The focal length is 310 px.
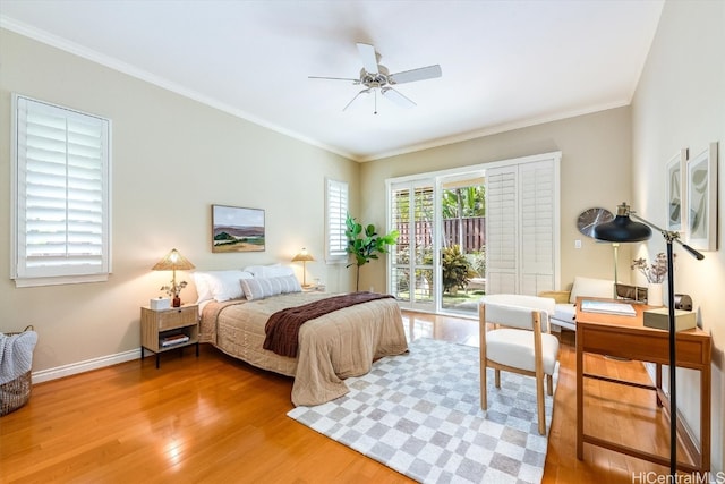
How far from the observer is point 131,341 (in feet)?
11.0

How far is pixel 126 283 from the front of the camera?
3.29 meters

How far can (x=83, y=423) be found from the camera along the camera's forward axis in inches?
86.7

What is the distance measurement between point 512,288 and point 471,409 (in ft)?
9.25

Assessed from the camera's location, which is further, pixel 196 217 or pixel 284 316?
pixel 196 217

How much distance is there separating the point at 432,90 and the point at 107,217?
148 inches

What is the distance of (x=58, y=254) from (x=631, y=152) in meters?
6.33

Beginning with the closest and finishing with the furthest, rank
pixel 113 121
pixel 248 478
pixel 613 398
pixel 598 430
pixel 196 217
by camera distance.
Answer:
pixel 248 478 < pixel 598 430 < pixel 613 398 < pixel 113 121 < pixel 196 217

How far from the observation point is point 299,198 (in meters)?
5.29

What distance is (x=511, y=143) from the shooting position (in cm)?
481

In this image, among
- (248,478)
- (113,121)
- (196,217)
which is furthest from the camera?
(196,217)

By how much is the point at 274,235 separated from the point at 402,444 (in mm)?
3611

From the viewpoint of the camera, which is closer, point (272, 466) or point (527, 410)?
point (272, 466)

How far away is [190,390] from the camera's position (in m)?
2.71

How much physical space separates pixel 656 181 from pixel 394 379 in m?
2.92

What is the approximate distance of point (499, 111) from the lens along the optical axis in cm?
432

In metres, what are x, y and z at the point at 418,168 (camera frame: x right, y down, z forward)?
(1.04, -1.37, 5.81)

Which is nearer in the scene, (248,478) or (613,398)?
(248,478)

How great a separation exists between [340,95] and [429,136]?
6.66ft

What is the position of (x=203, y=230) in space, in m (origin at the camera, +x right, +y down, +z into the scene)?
(-2.02, -0.14, 3.97)

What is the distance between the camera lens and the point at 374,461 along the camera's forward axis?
1821mm

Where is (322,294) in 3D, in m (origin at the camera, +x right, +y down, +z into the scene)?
(-0.51, 0.66, 3.98)

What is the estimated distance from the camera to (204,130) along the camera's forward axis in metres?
3.96
